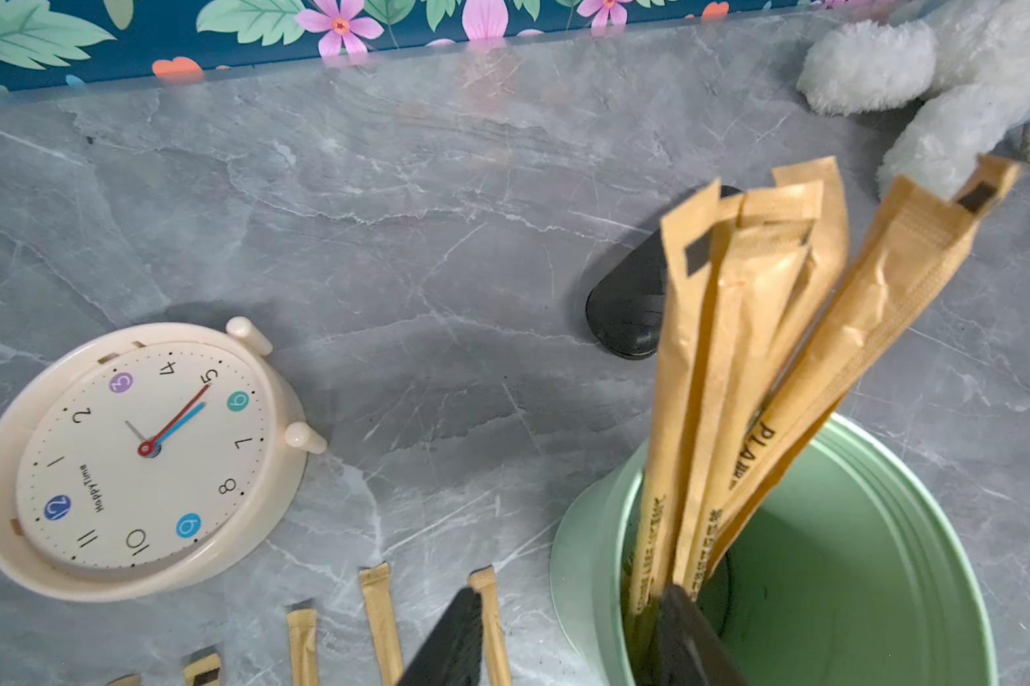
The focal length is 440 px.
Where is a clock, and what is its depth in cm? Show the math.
Pixel: (141, 466)
Opposite edges: (74, 351), (202, 579)
Size in pixels = sqrt((202 - 74)^2 + (579 - 351)^2) = 261 px
Physical size ≈ 12.9 cm
Distance = focal length * physical size / size in pixels = 440 * 12.9 / 261 = 21.7 cm
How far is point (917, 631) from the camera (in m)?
0.12
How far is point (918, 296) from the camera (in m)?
0.09
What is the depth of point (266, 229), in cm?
30.0
